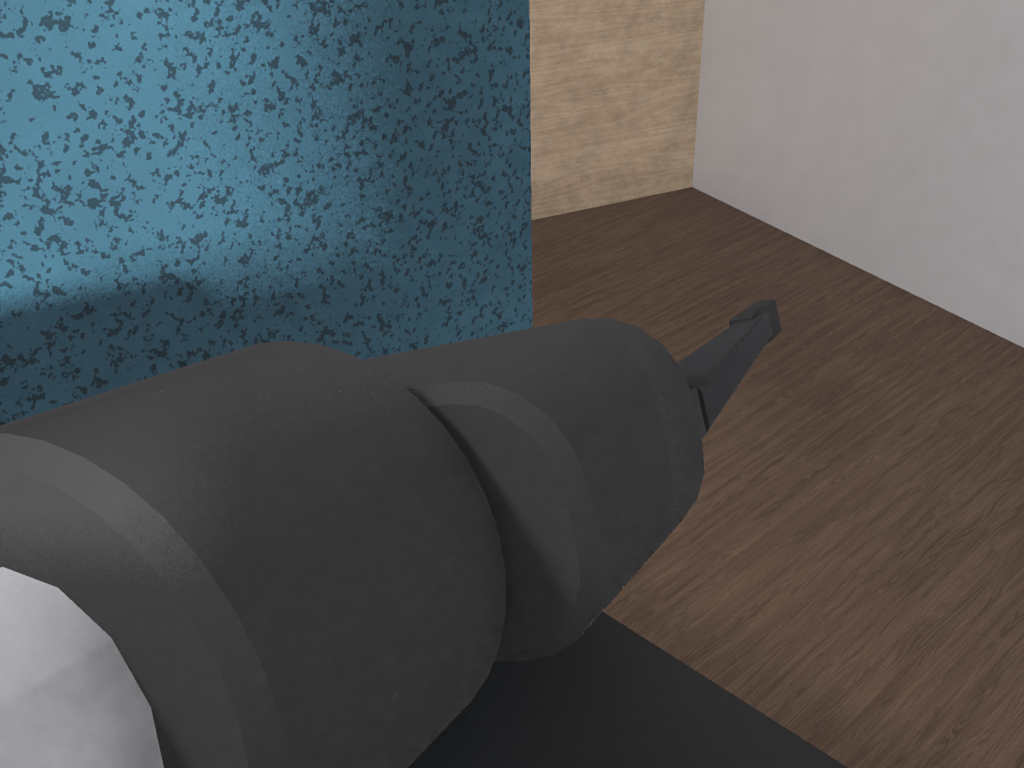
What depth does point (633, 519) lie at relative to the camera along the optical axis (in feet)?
0.568

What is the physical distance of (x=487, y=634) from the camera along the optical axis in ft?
0.525

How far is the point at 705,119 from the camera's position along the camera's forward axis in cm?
349.3

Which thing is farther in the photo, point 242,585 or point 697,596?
point 697,596

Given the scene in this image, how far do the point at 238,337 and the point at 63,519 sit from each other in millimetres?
248

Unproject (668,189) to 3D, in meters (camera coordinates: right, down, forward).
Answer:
(0.526, -0.654, 3.605)

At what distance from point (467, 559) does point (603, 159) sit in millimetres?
3373

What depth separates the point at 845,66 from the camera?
2893mm

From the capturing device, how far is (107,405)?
0.446ft

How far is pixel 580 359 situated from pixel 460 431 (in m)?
0.029

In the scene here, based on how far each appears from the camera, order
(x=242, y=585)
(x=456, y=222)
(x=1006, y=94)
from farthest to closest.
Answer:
(x=1006, y=94), (x=456, y=222), (x=242, y=585)

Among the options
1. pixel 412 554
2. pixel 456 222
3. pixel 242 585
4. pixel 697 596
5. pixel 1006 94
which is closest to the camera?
pixel 242 585

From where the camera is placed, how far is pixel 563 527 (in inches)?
6.30

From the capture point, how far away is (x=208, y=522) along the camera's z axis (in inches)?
4.73

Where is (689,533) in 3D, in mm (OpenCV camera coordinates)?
(329, 277, 1989)

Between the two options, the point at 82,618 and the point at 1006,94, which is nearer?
the point at 82,618

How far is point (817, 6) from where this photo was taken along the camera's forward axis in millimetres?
2931

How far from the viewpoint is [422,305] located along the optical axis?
41.8 centimetres

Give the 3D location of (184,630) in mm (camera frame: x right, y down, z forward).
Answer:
(-35, 26, 115)

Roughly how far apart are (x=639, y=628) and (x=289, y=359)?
66.11 inches

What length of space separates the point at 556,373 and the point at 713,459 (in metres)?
2.075

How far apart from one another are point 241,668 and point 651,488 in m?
0.085
